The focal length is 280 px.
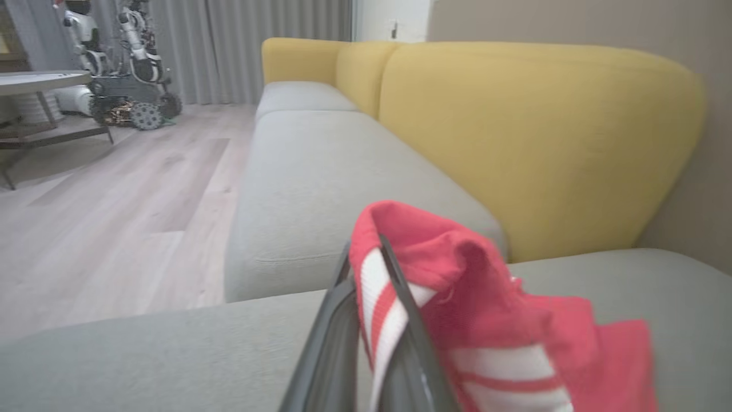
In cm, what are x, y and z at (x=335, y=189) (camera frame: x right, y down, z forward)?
(-6.7, -6.3, 60.6)

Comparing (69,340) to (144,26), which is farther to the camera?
(144,26)

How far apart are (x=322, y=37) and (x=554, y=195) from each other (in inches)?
127.43

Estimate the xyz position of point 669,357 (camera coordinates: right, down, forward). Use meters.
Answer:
(0.326, 0.149, 0.280)

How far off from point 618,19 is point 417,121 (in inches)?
23.36

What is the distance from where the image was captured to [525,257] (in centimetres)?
61.0

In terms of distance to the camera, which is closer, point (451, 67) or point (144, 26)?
point (451, 67)

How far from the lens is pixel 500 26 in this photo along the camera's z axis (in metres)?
1.02

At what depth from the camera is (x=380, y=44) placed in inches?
59.66

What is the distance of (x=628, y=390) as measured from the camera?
0.21 m

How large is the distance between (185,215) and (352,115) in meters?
0.85

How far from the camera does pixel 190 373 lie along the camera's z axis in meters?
0.25

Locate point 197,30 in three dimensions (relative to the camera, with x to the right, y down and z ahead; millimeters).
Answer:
(-1666, -1867, 2677)

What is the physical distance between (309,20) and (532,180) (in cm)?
320.7

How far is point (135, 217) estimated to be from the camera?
1.10 meters

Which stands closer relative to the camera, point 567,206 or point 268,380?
point 268,380

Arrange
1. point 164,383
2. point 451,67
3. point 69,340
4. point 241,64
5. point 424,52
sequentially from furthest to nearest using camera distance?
point 241,64, point 424,52, point 451,67, point 69,340, point 164,383

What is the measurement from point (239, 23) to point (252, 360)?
3.45 meters

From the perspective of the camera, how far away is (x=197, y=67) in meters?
2.83

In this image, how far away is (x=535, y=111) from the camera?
1.798 feet

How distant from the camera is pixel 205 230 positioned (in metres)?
1.05

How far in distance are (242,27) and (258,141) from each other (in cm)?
260.8

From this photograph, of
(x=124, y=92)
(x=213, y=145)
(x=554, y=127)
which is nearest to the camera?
(x=554, y=127)
